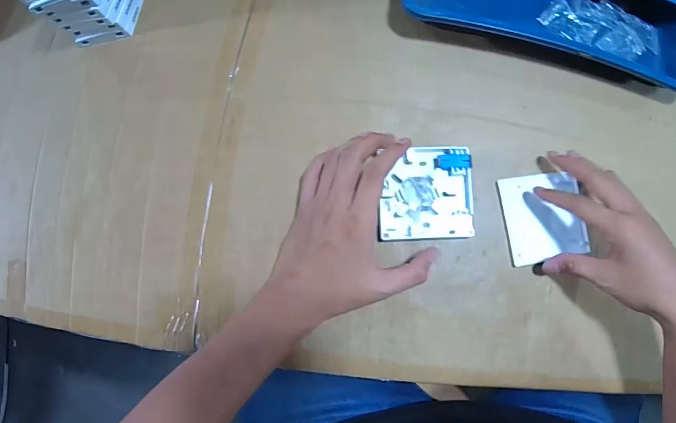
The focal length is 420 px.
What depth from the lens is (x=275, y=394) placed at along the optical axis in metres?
0.426

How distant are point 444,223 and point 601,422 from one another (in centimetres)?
31.5

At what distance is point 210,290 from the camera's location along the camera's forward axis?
1.340 feet

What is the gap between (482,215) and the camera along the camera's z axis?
390mm

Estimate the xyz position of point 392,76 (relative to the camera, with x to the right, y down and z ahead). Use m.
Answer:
(0.052, -0.143, 0.422)

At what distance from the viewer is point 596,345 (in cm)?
36.0

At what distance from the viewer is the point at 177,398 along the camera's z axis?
0.271 metres

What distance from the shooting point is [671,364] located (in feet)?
0.878

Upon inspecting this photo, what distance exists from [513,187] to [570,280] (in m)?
0.113

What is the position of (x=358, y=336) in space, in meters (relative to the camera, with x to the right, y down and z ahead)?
(0.019, 0.119, 0.390)

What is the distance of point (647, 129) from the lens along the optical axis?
0.389 metres

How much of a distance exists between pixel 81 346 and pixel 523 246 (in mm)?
1206

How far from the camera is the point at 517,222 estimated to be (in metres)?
0.382

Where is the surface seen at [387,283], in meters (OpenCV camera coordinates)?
(0.042, 0.061, 0.351)

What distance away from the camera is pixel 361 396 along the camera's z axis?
424 mm
